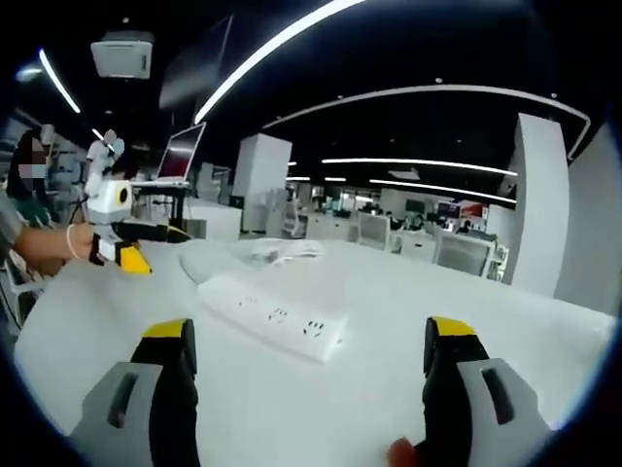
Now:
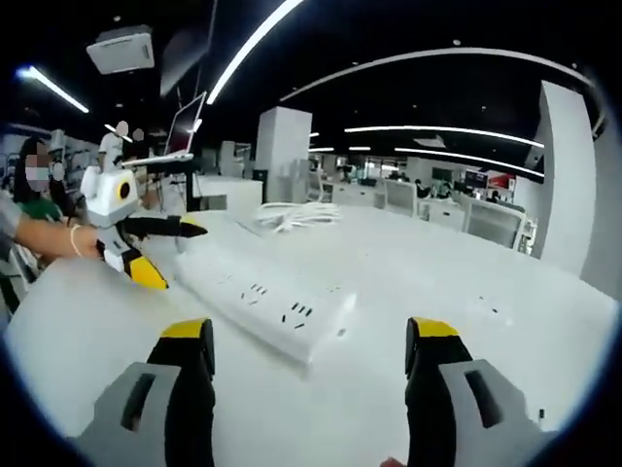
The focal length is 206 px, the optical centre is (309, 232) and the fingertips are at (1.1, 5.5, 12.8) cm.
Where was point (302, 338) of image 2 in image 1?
[302, 349]
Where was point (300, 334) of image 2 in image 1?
[299, 346]
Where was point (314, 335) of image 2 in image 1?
[312, 348]
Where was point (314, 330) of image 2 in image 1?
[311, 345]
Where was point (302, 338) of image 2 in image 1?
[302, 349]
